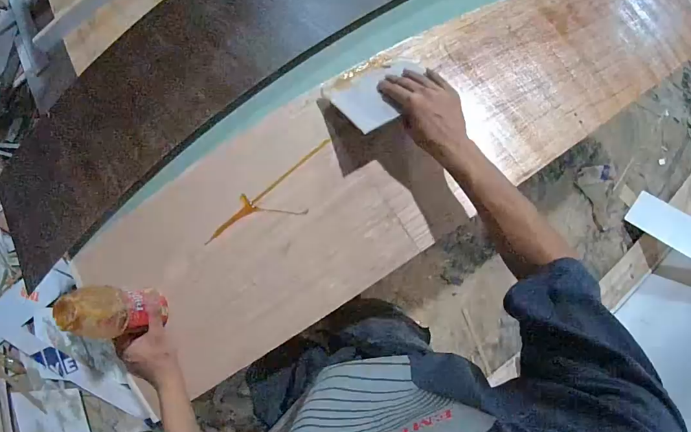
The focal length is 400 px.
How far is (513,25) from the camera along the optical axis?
2.055 feet

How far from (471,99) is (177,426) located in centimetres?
63.4

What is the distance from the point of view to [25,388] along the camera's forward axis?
3.774 ft

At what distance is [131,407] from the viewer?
1.207 meters

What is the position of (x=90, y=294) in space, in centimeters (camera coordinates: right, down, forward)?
(-27.5, 7.7, 36.0)

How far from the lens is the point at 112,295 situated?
39.2 cm

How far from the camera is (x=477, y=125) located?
58.5 centimetres

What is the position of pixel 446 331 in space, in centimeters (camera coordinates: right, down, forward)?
(36.6, 40.9, 136.0)

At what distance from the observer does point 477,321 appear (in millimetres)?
1388

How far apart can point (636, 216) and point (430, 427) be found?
5.449 feet

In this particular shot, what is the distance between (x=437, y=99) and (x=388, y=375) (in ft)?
1.126

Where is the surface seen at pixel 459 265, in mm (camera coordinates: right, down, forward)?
(430, 180, 1453)

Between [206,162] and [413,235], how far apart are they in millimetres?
327

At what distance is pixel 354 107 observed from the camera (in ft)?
1.752

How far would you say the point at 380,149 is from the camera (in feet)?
1.863

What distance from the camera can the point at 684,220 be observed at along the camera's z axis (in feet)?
4.585

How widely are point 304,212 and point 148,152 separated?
0.282 m

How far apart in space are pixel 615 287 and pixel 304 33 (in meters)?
1.536
